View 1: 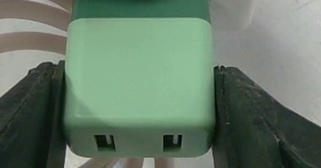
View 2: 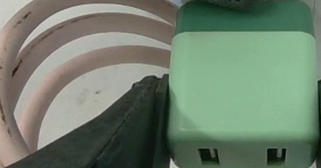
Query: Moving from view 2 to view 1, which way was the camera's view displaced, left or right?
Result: right
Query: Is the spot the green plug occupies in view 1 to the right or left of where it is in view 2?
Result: left
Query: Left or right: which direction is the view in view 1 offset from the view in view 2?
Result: right
